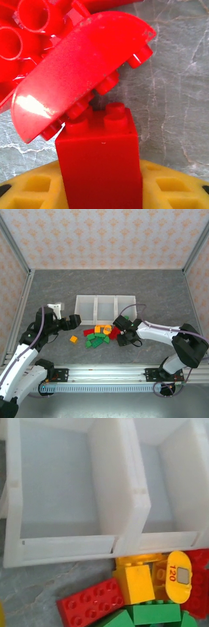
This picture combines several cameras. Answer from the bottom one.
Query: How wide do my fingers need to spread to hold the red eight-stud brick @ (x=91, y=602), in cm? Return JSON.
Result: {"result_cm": 3.2}
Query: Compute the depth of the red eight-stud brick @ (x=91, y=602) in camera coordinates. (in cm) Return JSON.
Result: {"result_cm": 25.7}
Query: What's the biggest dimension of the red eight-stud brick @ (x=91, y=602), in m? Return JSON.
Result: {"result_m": 0.066}
